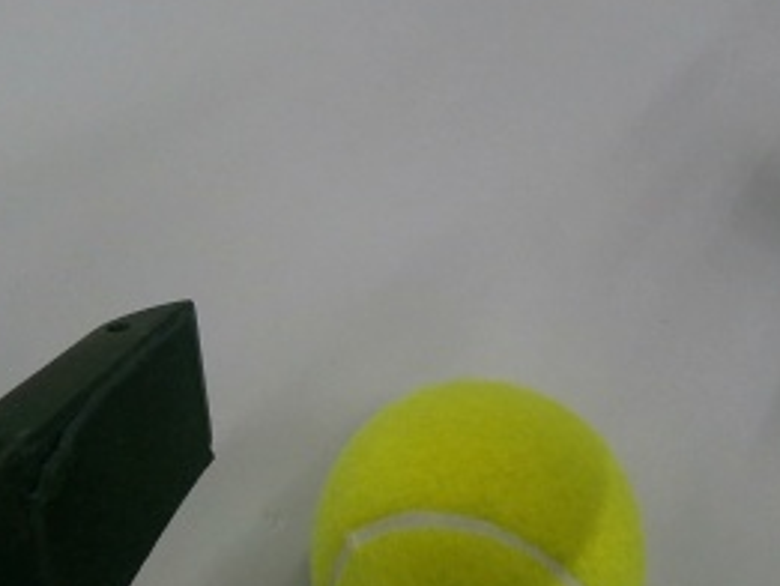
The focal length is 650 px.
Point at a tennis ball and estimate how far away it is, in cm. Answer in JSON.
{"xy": [482, 560], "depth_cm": 10.3}
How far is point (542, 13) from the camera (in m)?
0.277
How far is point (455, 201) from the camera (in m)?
0.218
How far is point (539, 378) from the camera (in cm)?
19.5
